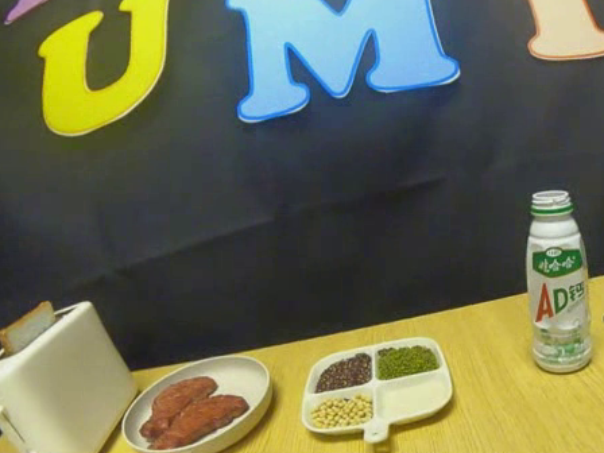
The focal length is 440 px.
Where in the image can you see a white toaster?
[55, 384]

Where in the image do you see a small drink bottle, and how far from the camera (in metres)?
[558, 282], 0.309 metres

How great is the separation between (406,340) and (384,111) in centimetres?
38.5

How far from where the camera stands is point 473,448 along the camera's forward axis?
276 mm

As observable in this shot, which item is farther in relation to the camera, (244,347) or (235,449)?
(244,347)

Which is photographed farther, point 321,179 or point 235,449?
point 321,179

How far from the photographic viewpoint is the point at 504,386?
1.124 ft

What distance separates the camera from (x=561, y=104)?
1.920 feet

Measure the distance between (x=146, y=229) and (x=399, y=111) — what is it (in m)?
0.443

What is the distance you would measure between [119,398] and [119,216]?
13.04 inches

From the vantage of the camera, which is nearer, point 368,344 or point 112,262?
point 368,344

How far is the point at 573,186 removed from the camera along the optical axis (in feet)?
1.948

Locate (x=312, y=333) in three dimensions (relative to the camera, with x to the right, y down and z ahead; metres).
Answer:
(0.011, 0.191, 0.686)

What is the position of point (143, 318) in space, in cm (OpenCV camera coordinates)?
(-28.4, 15.8, 71.8)

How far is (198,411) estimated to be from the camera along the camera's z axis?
44.3cm

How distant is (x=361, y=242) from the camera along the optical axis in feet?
2.173

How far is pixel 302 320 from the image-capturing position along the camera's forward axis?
27.02 inches

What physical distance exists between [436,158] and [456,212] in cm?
9.9

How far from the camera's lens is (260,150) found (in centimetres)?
66.9
